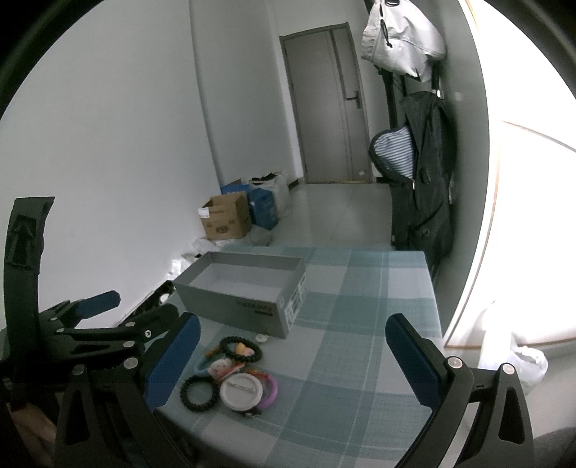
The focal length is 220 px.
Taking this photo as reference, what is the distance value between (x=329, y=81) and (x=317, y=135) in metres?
0.685

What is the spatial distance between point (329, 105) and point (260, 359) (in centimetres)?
259.3

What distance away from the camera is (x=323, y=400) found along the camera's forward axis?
18.2cm

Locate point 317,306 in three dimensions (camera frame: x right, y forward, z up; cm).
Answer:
(3.4, 30.9, -8.0)

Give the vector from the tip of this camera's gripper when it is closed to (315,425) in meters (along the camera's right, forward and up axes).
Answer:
(0.019, 0.028, -0.125)

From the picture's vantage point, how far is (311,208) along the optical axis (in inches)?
75.12

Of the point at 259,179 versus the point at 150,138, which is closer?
the point at 150,138

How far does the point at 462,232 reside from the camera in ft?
1.320

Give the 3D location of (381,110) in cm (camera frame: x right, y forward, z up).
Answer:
(93.1, 190.5, 148.9)

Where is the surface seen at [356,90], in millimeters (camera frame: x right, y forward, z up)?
(676, 1892, 1727)

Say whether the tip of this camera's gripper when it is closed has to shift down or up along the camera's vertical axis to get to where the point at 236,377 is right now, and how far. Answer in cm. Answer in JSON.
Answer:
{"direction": "down", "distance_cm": 9.0}

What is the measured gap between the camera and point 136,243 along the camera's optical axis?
0.915 m

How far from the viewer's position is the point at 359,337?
0.245 meters

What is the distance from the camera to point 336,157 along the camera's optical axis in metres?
2.398

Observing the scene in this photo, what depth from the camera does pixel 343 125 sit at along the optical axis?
2.166 meters

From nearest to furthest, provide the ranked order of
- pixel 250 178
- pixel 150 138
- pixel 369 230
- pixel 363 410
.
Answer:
pixel 363 410, pixel 150 138, pixel 369 230, pixel 250 178

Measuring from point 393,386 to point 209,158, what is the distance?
1510 mm

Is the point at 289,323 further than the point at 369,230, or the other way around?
the point at 369,230

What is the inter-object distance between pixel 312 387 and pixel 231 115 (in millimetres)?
1809

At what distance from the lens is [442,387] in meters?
0.052

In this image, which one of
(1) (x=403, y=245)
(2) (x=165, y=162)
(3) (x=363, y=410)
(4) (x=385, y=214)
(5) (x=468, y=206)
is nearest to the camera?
(3) (x=363, y=410)

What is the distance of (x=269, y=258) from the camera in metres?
0.338

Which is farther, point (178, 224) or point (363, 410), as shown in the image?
point (178, 224)

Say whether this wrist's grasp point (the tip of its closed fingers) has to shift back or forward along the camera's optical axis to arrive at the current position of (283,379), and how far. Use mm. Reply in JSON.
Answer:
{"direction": "forward", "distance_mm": 82}

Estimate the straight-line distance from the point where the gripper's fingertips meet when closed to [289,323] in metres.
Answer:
0.158

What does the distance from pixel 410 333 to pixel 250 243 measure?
1.235m

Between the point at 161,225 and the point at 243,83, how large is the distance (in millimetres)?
1421
